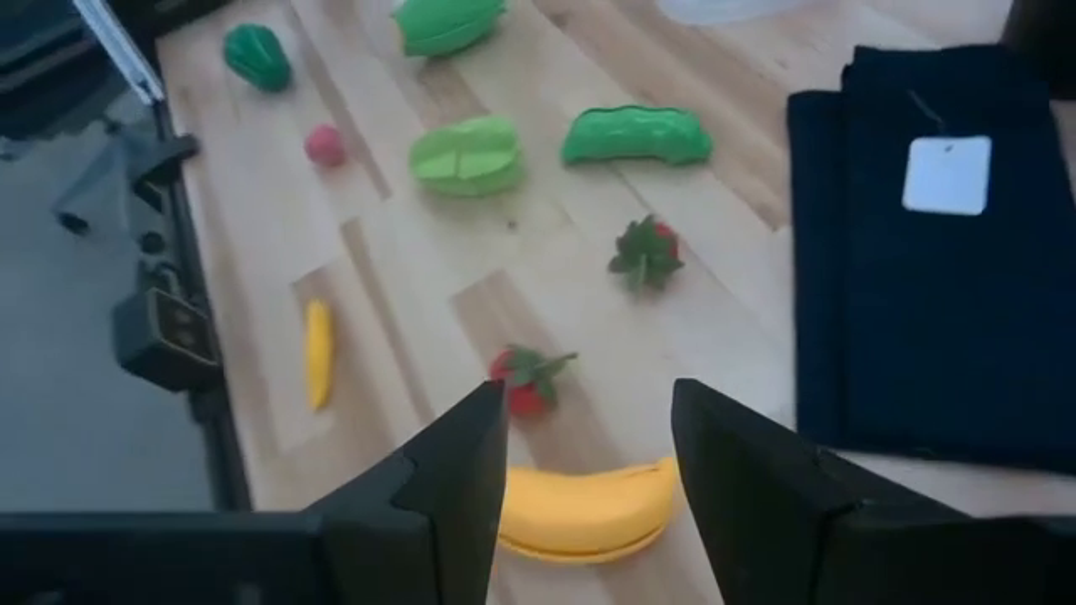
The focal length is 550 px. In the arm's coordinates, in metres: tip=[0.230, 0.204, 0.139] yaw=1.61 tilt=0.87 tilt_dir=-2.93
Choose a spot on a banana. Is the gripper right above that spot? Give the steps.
Banana: pixel (580, 508)
Going straight down, the gripper lands at: (629, 502)
Offset right in the image ≈ -0.020 m
Offset up in the image ≈ -0.002 m
Image right, in the arm's axes = (cos(yaw), sin(yaw)) = (cos(1.61), sin(1.61)) = (-0.039, 0.999)
Image up, in the arm's axes = (-sin(yaw), cos(yaw)) = (-0.999, -0.039)
Move = offset right * image right + offset up * image up = -0.020 * (-0.039, 0.999) + (-0.002) * (-0.999, -0.039) = (0.003, -0.020) m
Target = tip + move = (0.230, 0.204) + (0.003, -0.020) = (0.233, 0.184) m
Distance to move = sqrt(0.003^2 + (-0.020)^2) = 0.02022 m
Lined up (within 0.02 m)? 0.02022 >= 0.02, so no
